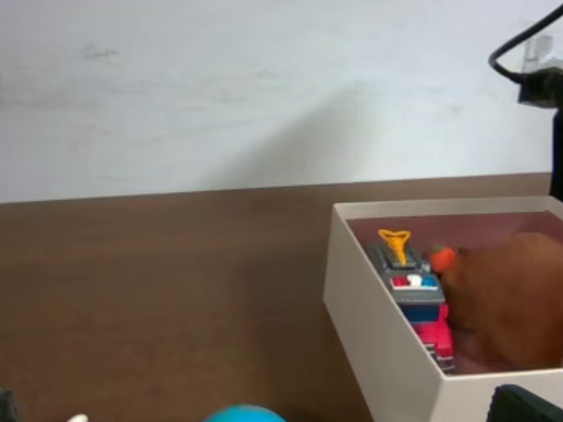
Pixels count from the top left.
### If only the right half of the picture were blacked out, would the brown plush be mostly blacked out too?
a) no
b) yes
b)

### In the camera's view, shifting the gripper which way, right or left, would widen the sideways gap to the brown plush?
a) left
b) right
a)

